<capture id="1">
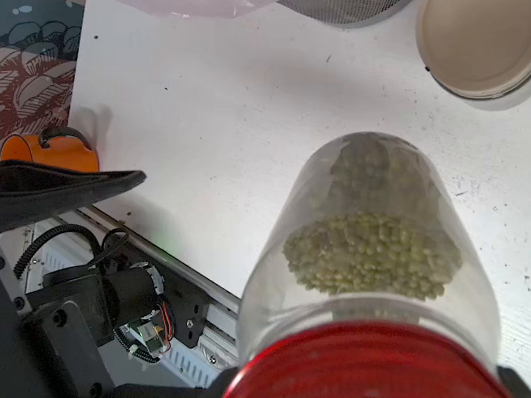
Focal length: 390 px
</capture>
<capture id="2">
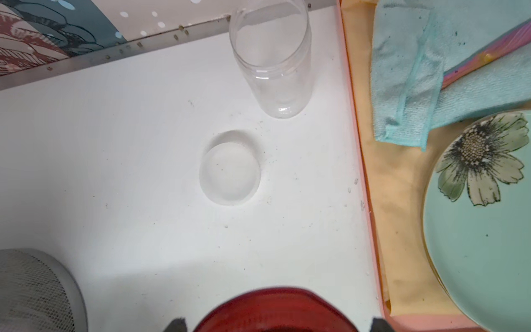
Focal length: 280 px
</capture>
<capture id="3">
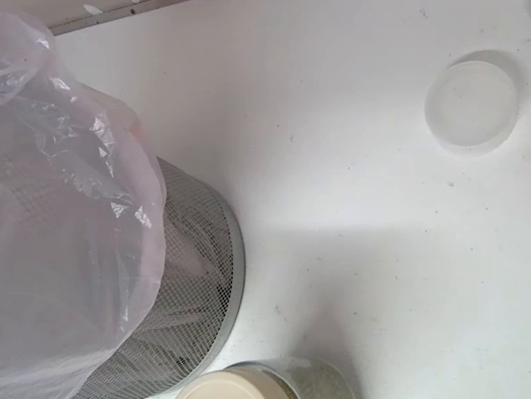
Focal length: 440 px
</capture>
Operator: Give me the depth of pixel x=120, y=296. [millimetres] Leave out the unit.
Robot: 240
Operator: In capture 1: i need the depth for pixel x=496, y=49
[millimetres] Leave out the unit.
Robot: 198
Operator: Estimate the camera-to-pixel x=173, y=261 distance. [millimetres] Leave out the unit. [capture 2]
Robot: 321
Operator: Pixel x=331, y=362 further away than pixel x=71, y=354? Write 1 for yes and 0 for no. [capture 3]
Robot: 1
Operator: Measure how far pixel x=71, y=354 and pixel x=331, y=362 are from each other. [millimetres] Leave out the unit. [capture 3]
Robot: 188
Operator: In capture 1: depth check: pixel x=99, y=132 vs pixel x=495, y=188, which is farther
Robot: pixel x=99, y=132
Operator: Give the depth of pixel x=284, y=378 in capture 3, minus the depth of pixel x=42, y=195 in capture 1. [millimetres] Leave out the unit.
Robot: 96
